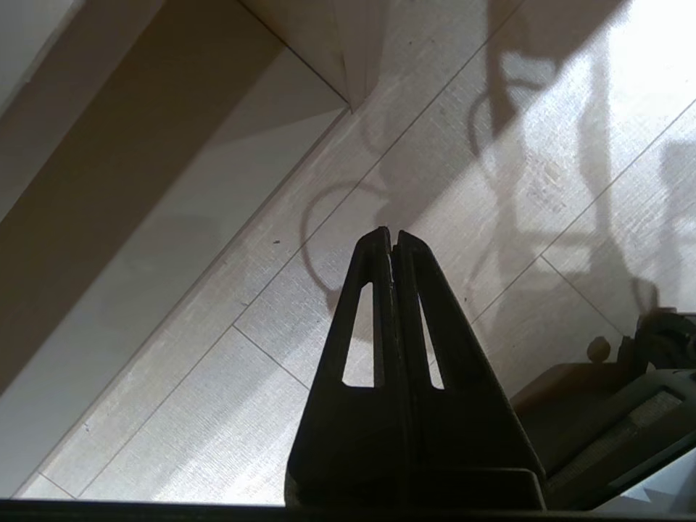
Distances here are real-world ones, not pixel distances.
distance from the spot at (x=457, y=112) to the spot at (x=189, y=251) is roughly 30 cm
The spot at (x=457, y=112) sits 48 cm from the camera.
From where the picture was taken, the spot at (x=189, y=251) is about 44 cm away.
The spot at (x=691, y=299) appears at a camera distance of 52 cm.
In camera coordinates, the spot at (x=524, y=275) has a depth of 51 cm.
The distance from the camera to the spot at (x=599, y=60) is 47 cm.
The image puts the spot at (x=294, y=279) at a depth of 52 cm.
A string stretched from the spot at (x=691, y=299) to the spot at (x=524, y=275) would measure 19 cm.
